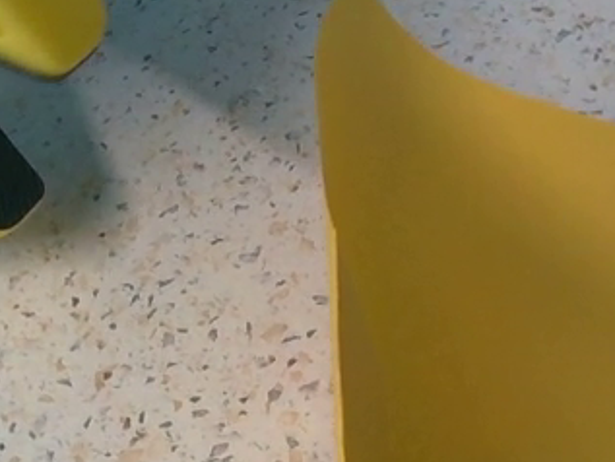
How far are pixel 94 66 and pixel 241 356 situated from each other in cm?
11.5

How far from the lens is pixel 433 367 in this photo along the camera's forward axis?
130 millimetres

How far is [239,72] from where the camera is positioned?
206 mm

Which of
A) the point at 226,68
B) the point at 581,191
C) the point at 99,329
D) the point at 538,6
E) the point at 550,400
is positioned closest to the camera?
the point at 550,400

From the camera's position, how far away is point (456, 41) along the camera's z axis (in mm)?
188

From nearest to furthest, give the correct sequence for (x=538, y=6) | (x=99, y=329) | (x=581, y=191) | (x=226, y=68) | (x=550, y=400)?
(x=550, y=400)
(x=581, y=191)
(x=99, y=329)
(x=538, y=6)
(x=226, y=68)

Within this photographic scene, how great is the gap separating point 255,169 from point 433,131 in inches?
1.76

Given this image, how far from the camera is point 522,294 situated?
135mm

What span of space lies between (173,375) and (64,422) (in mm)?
24

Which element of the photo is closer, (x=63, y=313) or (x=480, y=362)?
(x=480, y=362)

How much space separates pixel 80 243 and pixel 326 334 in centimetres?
7.0

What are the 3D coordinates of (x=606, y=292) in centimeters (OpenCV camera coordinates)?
(5.3, 1.1, 13.1)

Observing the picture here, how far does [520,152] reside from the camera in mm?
155

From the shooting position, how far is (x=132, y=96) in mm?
213

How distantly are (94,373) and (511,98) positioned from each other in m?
0.108

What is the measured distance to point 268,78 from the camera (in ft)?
0.660

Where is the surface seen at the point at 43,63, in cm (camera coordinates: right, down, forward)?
(-3.9, -2.5, 11.9)

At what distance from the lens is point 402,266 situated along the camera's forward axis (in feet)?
0.461

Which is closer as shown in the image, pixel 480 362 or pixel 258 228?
pixel 480 362

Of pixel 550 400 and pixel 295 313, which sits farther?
pixel 295 313

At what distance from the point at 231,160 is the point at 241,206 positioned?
0.016 meters

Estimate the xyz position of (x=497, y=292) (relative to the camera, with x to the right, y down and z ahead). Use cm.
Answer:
(3.5, 1.1, 13.6)

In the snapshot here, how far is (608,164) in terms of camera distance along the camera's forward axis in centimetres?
14.8
